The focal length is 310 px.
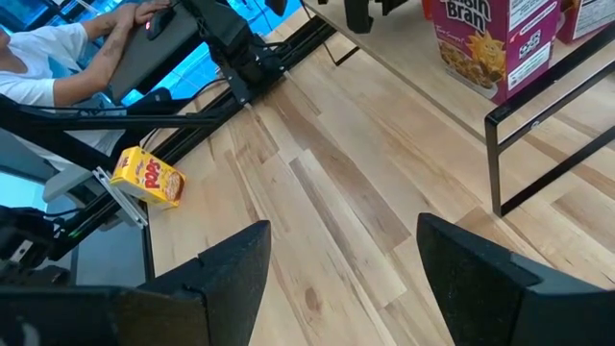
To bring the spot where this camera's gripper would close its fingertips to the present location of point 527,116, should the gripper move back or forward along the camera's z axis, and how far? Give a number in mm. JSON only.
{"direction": "forward", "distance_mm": 133}

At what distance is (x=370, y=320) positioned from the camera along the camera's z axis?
363 millimetres

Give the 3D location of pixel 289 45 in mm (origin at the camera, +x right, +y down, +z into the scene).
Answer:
(-52, -286, 694)

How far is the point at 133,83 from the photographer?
2.964ft

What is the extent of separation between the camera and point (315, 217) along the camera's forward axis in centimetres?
46.7

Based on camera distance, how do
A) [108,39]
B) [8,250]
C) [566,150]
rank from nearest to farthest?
[566,150] < [8,250] < [108,39]

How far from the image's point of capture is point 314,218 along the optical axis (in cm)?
46.7

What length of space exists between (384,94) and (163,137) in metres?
0.554

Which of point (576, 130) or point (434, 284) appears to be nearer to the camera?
point (434, 284)

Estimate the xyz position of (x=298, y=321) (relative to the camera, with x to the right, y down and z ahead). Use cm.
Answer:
(-1.9, 19.2, 40.2)

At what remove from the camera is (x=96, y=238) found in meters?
2.171

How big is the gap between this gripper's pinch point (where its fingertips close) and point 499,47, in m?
0.178

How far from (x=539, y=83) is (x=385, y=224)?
0.244 metres

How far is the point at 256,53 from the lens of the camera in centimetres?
65.7

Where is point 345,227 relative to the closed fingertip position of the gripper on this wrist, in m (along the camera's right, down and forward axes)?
(0.035, 0.056, 0.327)

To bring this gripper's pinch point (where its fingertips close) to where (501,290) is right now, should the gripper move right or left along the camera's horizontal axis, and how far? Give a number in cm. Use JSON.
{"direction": "right", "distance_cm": 2.8}

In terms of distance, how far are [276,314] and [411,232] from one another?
212mm

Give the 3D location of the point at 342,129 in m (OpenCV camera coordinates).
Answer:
(0.050, -0.075, 0.527)

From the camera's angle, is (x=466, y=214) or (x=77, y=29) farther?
(x=77, y=29)

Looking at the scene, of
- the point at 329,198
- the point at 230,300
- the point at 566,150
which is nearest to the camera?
the point at 230,300

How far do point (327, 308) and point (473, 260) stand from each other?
354 millimetres

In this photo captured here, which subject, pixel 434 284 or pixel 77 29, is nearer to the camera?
pixel 434 284

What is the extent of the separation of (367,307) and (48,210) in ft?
3.954

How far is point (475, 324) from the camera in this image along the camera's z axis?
0.238ft

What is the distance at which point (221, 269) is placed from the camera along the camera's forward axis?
0.221 ft

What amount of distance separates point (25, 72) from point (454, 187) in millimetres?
1340

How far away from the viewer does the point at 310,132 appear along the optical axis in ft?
1.831
